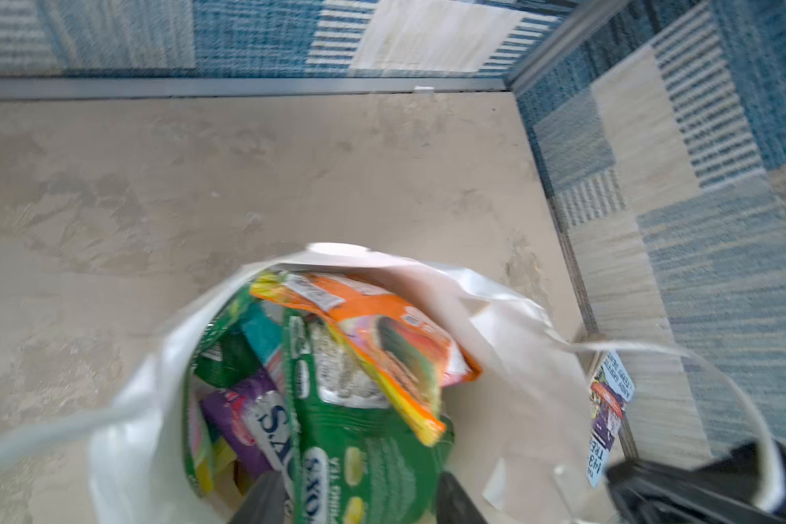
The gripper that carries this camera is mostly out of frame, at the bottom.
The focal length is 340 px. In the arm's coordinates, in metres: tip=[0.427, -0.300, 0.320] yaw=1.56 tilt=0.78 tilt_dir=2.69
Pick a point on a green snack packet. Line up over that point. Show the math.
Green snack packet: at (364, 478)
Going straight down, the gripper lands at: (265, 426)
Gap right in the picture ≈ 0.048 m
Gap up in the picture ≈ -0.022 m
Picture right, in the arm's axes = (cos(yaw), sin(yaw)) = (cos(1.56), sin(1.56)) = (0.011, 1.000)
Picture up, in the arm's axes = (-sin(yaw), cos(yaw)) = (-1.000, 0.011)
Move = gap right * picture right + gap up * picture up = 0.048 * (0.011, 1.000) + (-0.022) * (-1.000, 0.011) = (0.023, 0.048) m
Target = tip + move = (0.427, -0.300) + (0.023, 0.048) = (0.450, -0.252) m
Length of the move = sqrt(0.023^2 + 0.048^2) = 0.053 m
Lined up already (within 0.02 m)? 0.053 >= 0.02, so no
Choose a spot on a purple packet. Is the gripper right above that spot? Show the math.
Purple packet: at (245, 411)
Going straight down, the gripper lands at: (265, 426)
Gap right in the picture ≈ -0.013 m
Gap up in the picture ≈ 0.010 m
Picture right, in the arm's axes = (cos(yaw), sin(yaw)) = (cos(1.56), sin(1.56)) = (0.011, 1.000)
Picture up, in the arm's axes = (-sin(yaw), cos(yaw)) = (-1.000, 0.011)
Move = gap right * picture right + gap up * picture up = -0.013 * (0.011, 1.000) + 0.010 * (-1.000, 0.011) = (-0.010, -0.013) m
Target = tip + move = (0.427, -0.300) + (-0.010, -0.013) = (0.417, -0.313) m
Length of the move = sqrt((-0.010)^2 + (-0.013)^2) = 0.016 m
Lined up (within 0.02 m)? 0.016 < 0.02, so yes
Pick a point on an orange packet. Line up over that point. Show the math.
Orange packet: at (409, 353)
Going straight down, the gripper lands at: (265, 426)
Gap right in the picture ≈ 0.059 m
Gap up in the picture ≈ 0.041 m
Picture right, in the arm's axes = (cos(yaw), sin(yaw)) = (cos(1.56), sin(1.56)) = (0.011, 1.000)
Picture up, in the arm's axes = (-sin(yaw), cos(yaw)) = (-1.000, 0.011)
Move = gap right * picture right + gap up * picture up = 0.059 * (0.011, 1.000) + 0.041 * (-1.000, 0.011) = (-0.040, 0.059) m
Target = tip + move = (0.427, -0.300) + (-0.040, 0.059) = (0.387, -0.241) m
Length of the move = sqrt((-0.040)^2 + 0.059^2) = 0.071 m
Lined up already (within 0.02 m)? 0.071 >= 0.02, so no
